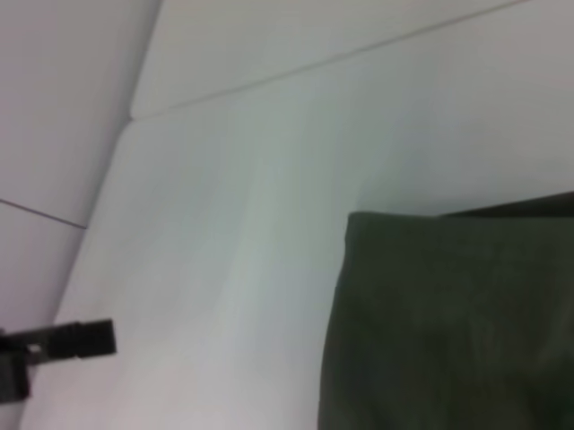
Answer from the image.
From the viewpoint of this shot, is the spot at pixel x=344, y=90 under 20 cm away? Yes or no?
no
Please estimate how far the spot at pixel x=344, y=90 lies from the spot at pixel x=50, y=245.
approx 472 mm
